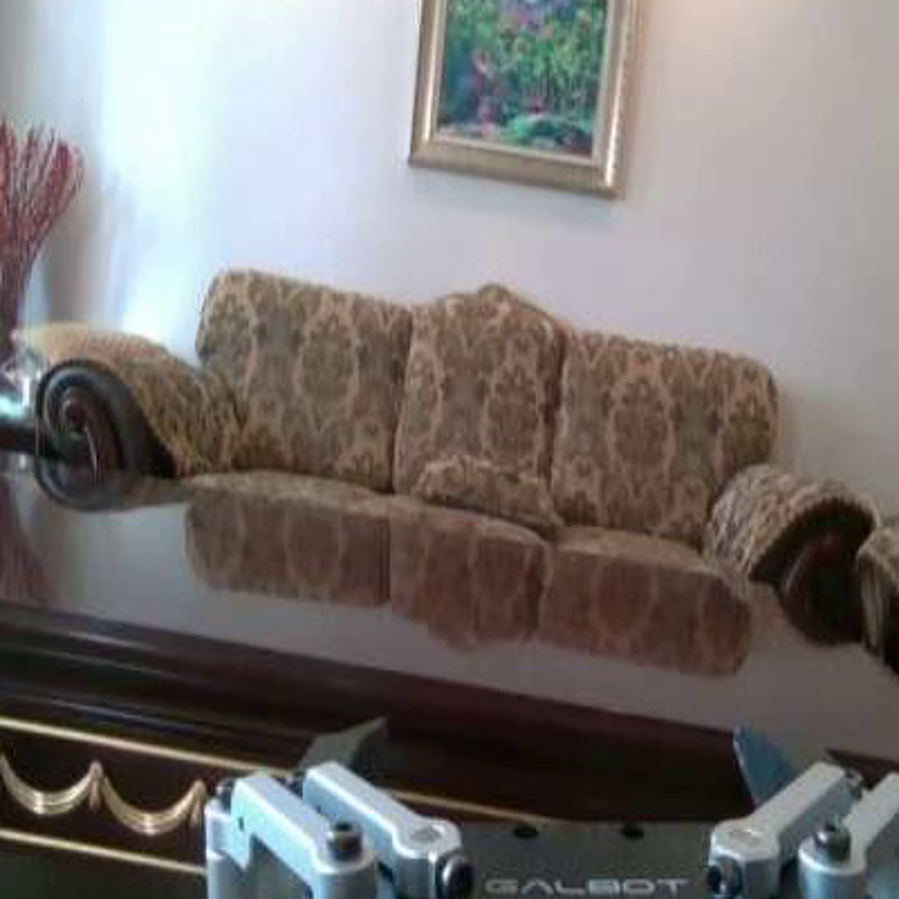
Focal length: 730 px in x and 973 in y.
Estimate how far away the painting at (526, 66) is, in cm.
276.5
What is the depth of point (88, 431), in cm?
197.2
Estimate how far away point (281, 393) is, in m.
2.536
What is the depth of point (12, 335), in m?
2.700
